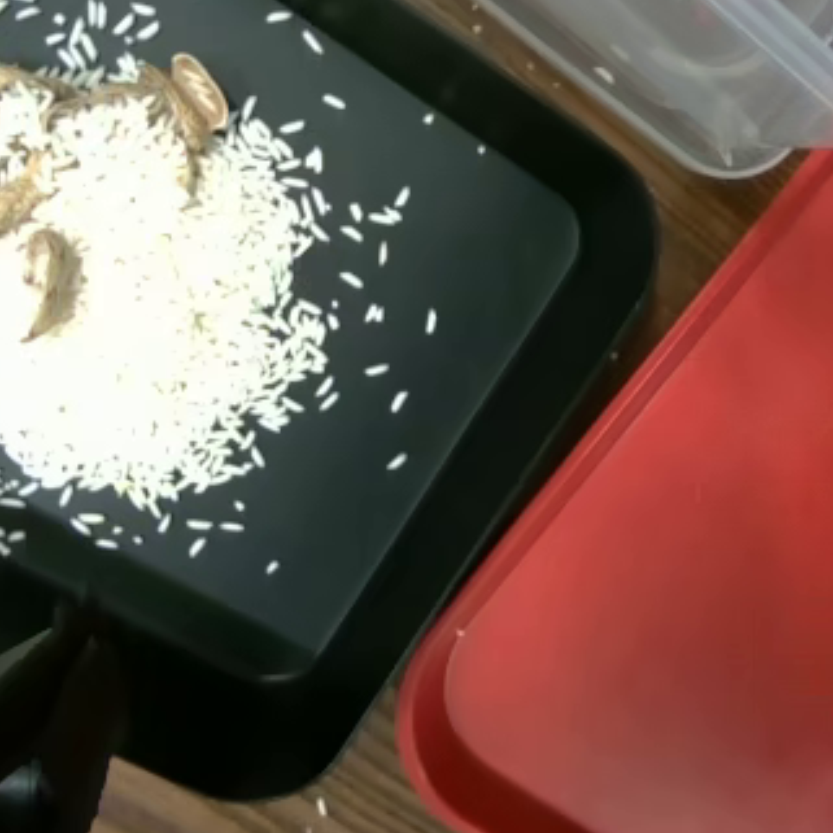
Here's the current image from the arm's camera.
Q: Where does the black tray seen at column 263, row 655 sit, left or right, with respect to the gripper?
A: Left.
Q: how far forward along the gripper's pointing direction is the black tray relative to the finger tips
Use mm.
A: 112 millimeters.
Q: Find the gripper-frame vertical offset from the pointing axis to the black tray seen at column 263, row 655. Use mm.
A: 110 millimeters down.
